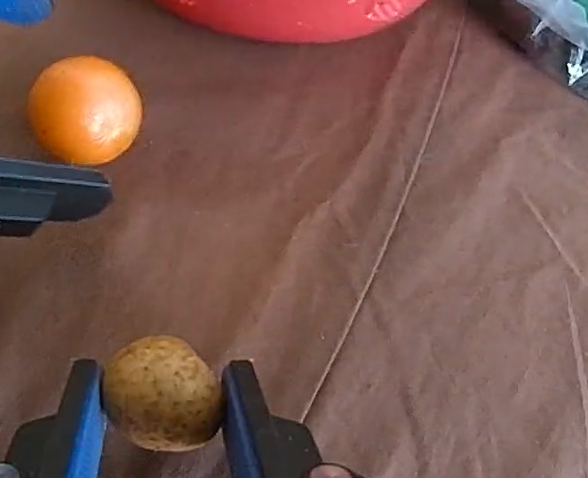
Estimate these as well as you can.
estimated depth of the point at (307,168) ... 18 cm
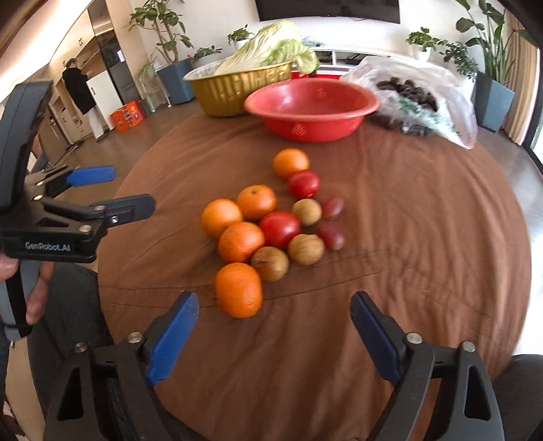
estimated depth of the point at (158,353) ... 6 cm
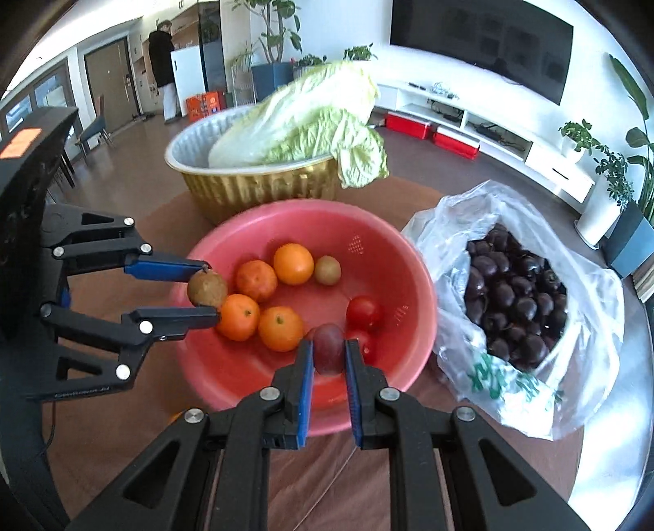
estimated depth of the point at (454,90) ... 128 cm
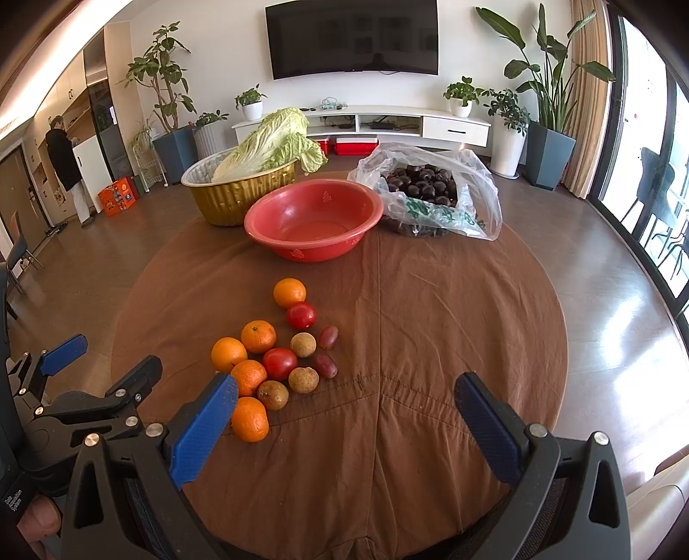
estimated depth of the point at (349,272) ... 34 cm
